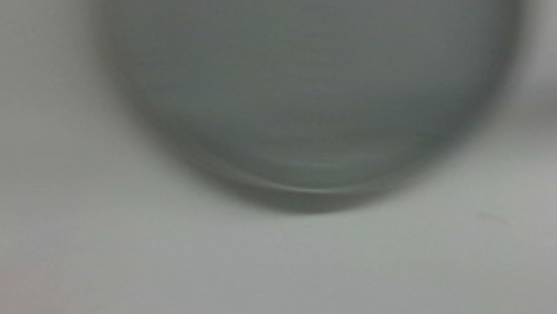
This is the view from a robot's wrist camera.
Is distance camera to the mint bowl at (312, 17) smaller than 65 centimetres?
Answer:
Yep
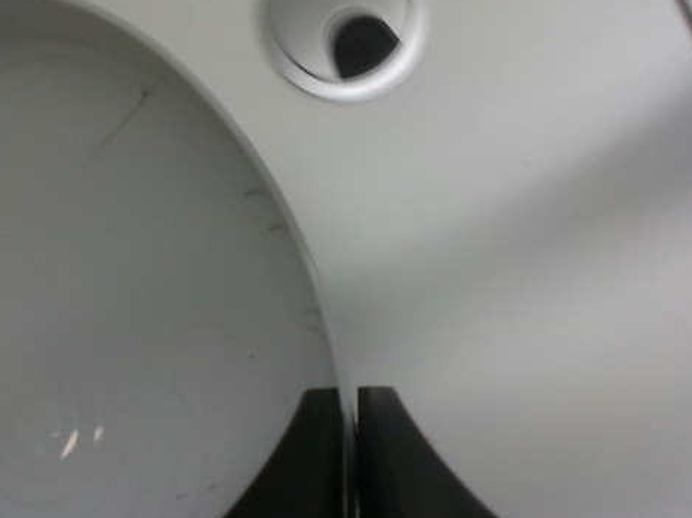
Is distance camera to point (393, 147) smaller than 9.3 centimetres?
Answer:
Nope
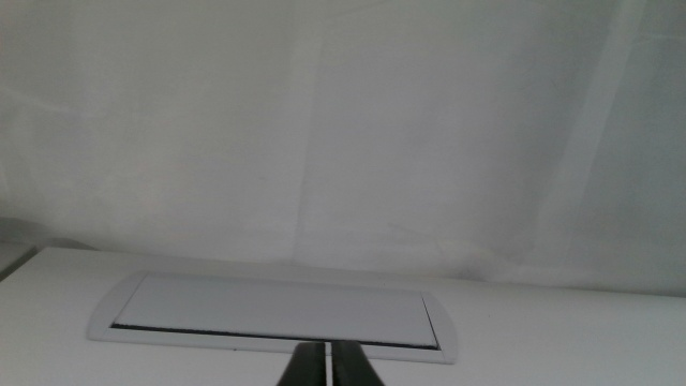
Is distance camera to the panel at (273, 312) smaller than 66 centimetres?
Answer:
Yep
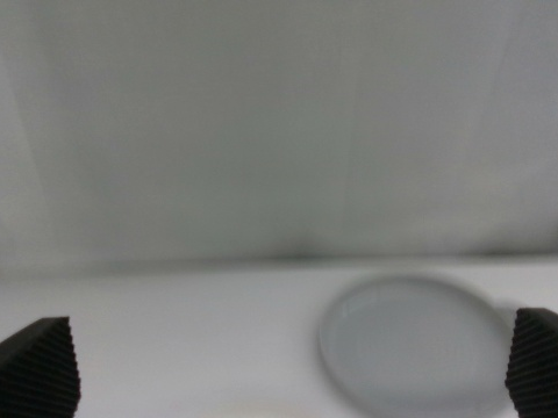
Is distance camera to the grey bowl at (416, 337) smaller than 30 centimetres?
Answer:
Nope
